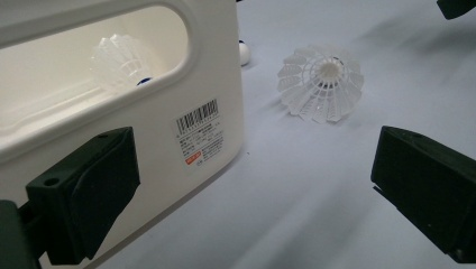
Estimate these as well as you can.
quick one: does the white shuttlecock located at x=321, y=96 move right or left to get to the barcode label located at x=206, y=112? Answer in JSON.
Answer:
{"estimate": "left"}
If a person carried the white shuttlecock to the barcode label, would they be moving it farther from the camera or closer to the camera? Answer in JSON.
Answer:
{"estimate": "closer"}
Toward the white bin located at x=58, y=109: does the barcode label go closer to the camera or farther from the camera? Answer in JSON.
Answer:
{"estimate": "farther"}
